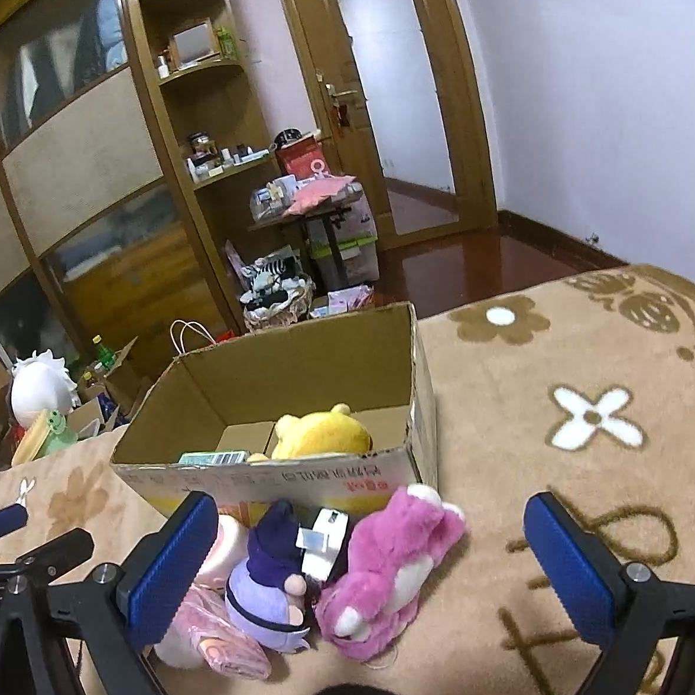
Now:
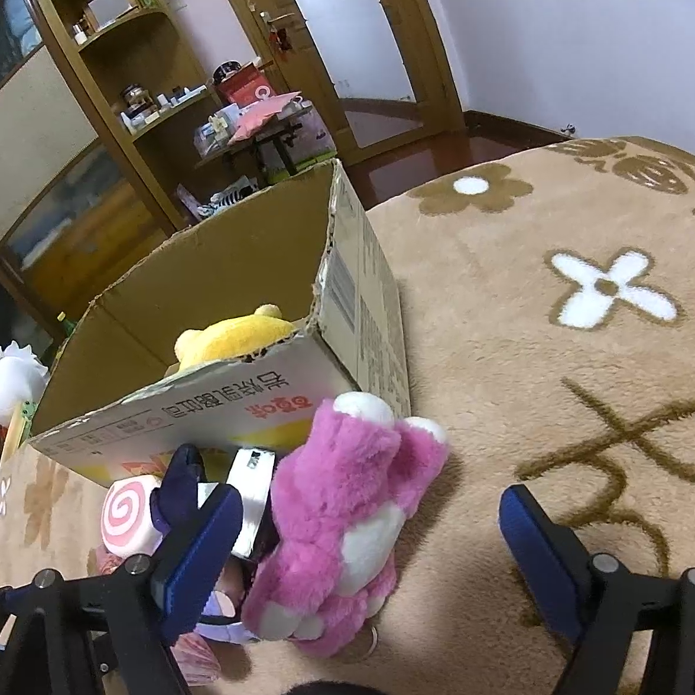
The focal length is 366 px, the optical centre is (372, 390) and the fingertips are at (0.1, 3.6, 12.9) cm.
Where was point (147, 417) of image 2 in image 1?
[264, 476]
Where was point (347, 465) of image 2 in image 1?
[412, 526]
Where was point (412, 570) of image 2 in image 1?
[427, 606]
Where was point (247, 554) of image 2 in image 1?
[325, 579]
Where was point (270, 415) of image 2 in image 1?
[357, 490]
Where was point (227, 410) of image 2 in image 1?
[329, 482]
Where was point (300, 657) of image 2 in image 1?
[334, 665]
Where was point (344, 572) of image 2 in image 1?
[393, 595]
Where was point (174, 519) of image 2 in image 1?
[273, 551]
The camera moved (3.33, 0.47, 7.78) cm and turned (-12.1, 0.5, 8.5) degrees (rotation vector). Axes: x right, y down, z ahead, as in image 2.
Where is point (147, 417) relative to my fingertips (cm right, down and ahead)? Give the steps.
Same point in image 1: (264, 476)
Lens distortion: too large to triangulate
Depth by eye ≈ 12.9 cm
Right of the camera ≈ -9.2 cm
Down from the camera ≈ 1.1 cm
From the fingertips = (right, down, depth) - fingertips = (-9.2, 1.1, 12.9) - (0.1, 3.6, 12.9) = (-9.3, -2.5, 0.0) cm
Would the fingertips close on that exact spot? no
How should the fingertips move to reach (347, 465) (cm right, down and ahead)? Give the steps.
Same point in image 1: (412, 526)
Lens distortion: small
With the camera's turn undone = (412, 526) rotated by (12.1, -0.5, -8.5) degrees = (420, 437)
Shift in x = 420 - 347 = 73 px
Pixels from centre = 420 - 372 = 48 px
Depth = (focal length · move right - pixels from centre · move ahead) / shift = (366 · 3.33 - 48 · 7.78) / 73 = (1218.78 - 373.44) / 73 = 845.34 / 73 = 11.6 cm
Right of the camera = (x - centre x) · depth / focal length = (347 - 372) · 11.6 / 366 = -0.8 cm
Down from the camera = (y - centre y) · depth / focal length = (465 - 390) · 11.6 / 366 = 2.4 cm
From the fingertips = (right, down, depth) - fingertips = (-0.8, 2.4, 11.6) - (0.1, 3.6, 12.9) = (-0.9, -1.2, -1.3) cm
Would the fingertips close on that exact spot? maybe
